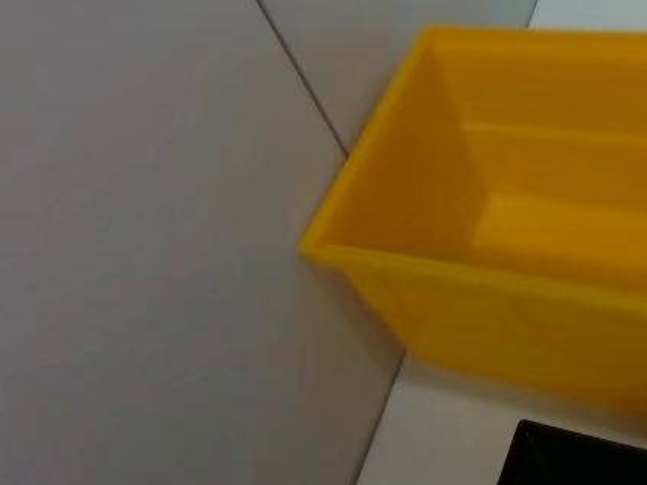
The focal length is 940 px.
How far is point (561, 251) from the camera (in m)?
0.499
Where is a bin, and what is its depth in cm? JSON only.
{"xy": [530, 200], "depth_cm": 52.4}
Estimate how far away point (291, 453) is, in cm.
40.8
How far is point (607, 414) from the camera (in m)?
0.435
